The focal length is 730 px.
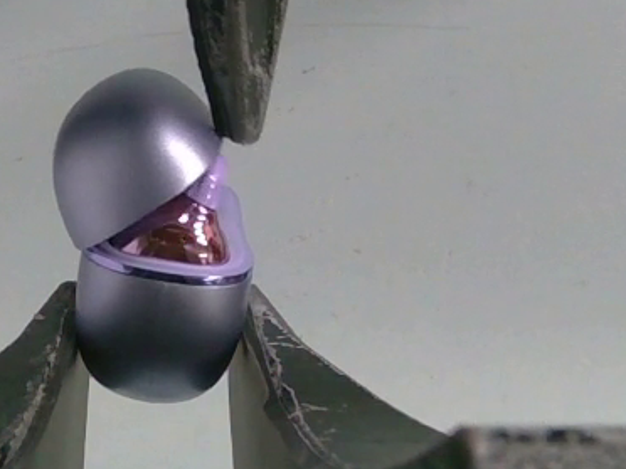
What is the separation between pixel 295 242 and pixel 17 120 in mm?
173

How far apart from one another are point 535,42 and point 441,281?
0.495 ft

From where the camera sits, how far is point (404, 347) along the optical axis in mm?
369

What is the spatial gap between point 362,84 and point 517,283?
5.22 inches

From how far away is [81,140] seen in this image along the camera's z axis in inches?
4.05

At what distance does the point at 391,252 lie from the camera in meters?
0.383

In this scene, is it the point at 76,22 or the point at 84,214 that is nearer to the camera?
the point at 84,214

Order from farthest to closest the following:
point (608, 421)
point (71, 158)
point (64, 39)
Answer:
point (64, 39) > point (608, 421) > point (71, 158)

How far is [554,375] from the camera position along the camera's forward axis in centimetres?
37.1

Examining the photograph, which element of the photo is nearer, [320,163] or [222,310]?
[222,310]

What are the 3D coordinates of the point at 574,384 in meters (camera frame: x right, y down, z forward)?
(0.120, 0.070, 0.371)

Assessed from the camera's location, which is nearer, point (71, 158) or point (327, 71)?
point (71, 158)

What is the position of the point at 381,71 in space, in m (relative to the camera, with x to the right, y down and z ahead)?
(0.036, -0.091, 0.416)

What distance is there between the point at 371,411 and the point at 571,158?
351mm

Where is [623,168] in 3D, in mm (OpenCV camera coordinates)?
(156, -34, 408)

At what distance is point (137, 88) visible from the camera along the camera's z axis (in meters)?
0.108

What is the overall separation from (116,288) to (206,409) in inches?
1.09

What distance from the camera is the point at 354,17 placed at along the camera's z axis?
426 mm

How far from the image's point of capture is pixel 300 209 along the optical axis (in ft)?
1.270

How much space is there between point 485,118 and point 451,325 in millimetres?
116

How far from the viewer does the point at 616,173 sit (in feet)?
1.335

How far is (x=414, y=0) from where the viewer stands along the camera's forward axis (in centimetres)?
43.2

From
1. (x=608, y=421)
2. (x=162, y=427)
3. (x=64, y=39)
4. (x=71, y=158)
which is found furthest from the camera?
(x=64, y=39)
